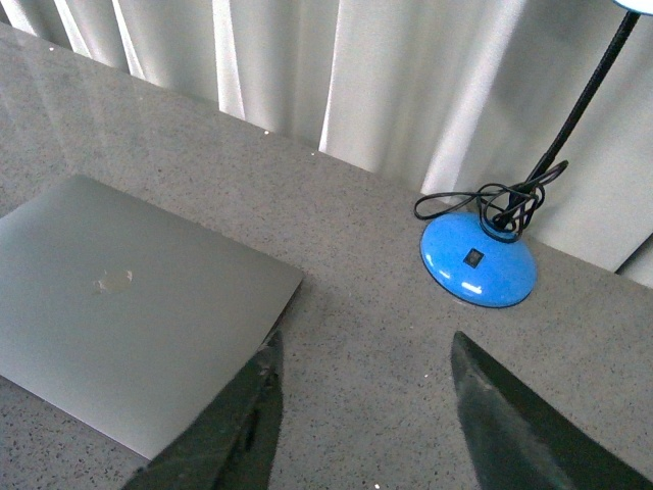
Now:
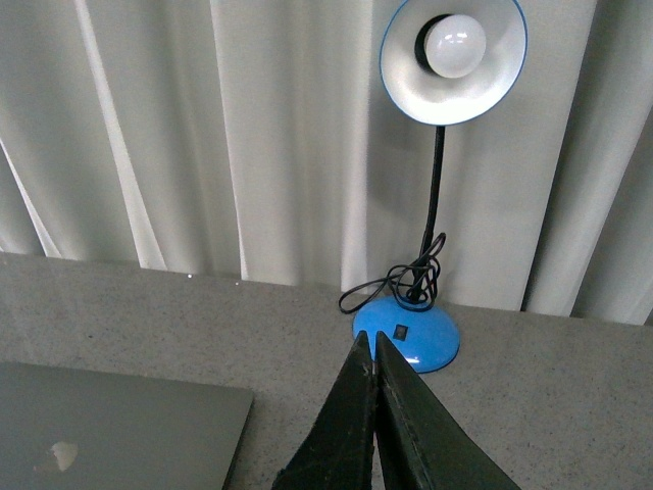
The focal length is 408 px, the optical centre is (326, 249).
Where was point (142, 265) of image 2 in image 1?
[221, 109]
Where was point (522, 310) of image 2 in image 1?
[618, 273]
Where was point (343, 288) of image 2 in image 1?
[424, 190]
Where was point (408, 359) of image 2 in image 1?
[472, 288]
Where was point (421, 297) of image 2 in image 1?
[508, 226]
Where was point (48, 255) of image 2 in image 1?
[132, 74]
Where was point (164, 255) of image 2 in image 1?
[245, 104]
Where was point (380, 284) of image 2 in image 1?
[466, 197]
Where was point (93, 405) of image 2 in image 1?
[151, 240]
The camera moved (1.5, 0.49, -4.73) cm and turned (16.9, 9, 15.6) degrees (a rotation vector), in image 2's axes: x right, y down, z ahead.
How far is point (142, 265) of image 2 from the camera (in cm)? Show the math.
Same point in image 1: (221, 109)
Lens distortion: small
Without the rotation = (221, 109) rotated by (-16.9, -9, -15.6) degrees = (137, 271)
Shift in y = 271 − 265 = 6 px, too small to triangulate
Estimated depth ≈ 66.5 cm
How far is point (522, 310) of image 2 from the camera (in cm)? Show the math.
Same point in image 1: (618, 273)
Lens distortion: small
Without the rotation = (618, 273) rotated by (-16.9, -9, -15.6) degrees = (550, 321)
Shift in x = 550 − 522 = 28 px
Pixels from centre = 550 − 326 = 224 px
Depth = (focal length × move right − pixels from centre × move ahead) / shift = (408 × 1.5 − 224 × (-4.73)) / 28 = (612 − (-1059.52)) / 28 = 1671.52 / 28 = 59.7 cm
